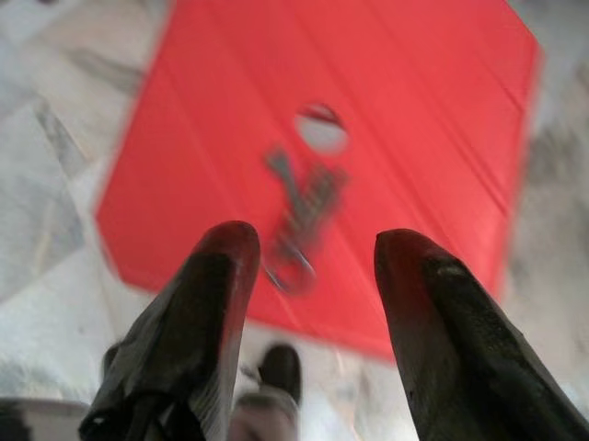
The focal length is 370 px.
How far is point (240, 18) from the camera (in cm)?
25.1
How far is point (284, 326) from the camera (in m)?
0.212
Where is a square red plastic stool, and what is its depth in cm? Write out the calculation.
Pixel: (368, 119)
Endpoints: (131, 126), (512, 192)
Apparent span = sqrt((512 - 131)^2 + (192 - 126)^2) = 387 px
Actual span: about 24.4 cm
Depth = focal length * actual span / apparent span = 370 * 24.4 / 387 = 23.3 cm
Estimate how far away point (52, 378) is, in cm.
63.3
